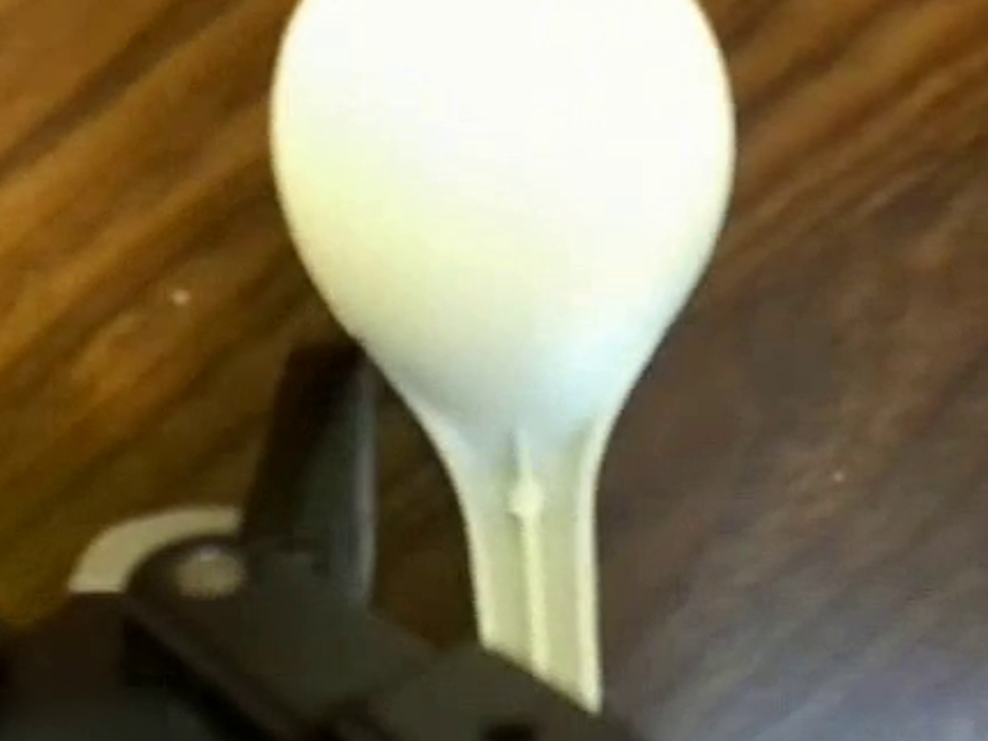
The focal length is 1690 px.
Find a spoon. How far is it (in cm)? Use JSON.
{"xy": [500, 83], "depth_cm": 12.9}
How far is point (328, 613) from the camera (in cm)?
10.9
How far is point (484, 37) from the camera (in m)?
0.129
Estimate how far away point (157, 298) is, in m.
0.151
